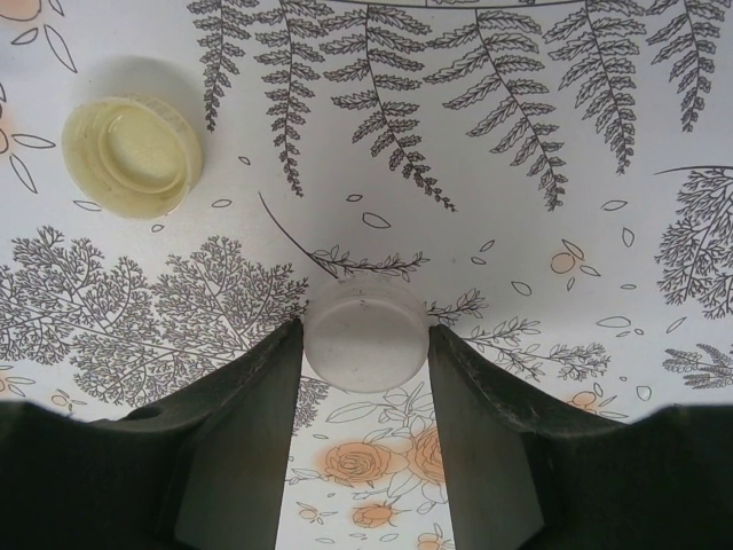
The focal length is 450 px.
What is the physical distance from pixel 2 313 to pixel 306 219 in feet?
0.35

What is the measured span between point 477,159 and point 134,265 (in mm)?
106

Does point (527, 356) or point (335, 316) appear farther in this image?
point (527, 356)

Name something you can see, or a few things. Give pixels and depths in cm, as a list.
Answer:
- pale yellow cap (132, 155): 11.9 cm
- whitish bottle cap (367, 332): 13.5 cm

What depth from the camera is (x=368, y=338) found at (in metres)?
0.14

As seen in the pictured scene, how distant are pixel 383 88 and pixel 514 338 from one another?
0.301ft

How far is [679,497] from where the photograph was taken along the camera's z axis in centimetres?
3.5

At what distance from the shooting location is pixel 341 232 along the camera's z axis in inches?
5.18

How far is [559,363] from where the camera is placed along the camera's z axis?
158mm

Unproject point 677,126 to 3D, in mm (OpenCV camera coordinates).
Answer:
(80, -38, 116)

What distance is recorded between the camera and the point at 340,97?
112 millimetres

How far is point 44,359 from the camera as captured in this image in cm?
15.7

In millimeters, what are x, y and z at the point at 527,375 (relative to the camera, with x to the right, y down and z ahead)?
(57, 37, 161)

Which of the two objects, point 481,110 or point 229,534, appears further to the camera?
point 481,110

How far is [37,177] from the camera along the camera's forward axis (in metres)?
0.12

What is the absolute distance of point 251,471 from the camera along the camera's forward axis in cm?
8.7

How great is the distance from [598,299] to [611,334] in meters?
0.02

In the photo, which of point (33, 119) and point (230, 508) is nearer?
point (230, 508)
